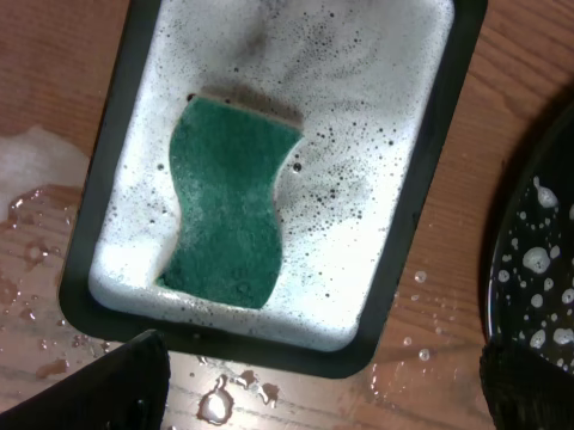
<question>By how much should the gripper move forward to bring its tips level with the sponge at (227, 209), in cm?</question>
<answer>13.2 cm</answer>
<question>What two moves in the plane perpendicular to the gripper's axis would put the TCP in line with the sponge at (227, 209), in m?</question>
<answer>Left by 0.056 m; down by 0.023 m</answer>
